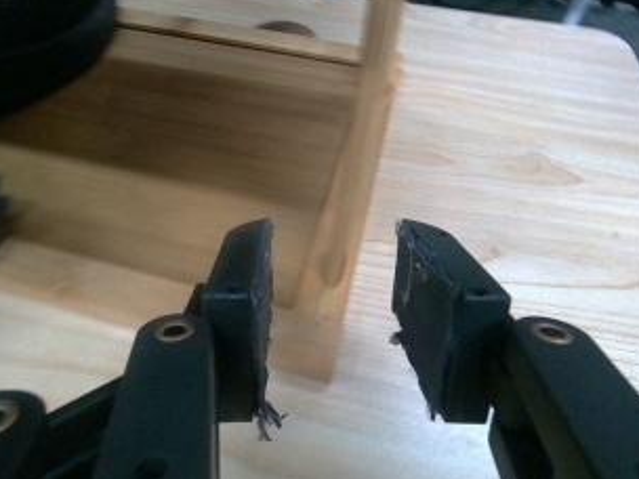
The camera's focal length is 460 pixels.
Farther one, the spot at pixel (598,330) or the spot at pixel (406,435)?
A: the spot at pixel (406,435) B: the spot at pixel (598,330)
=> B
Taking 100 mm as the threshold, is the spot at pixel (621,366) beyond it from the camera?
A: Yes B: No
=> A
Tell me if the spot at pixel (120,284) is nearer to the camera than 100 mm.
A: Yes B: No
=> B
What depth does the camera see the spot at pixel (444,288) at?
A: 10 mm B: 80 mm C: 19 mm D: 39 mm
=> B
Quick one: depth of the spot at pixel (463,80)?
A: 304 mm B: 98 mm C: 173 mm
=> A
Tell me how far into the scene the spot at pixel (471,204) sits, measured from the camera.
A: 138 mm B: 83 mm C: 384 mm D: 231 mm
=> D
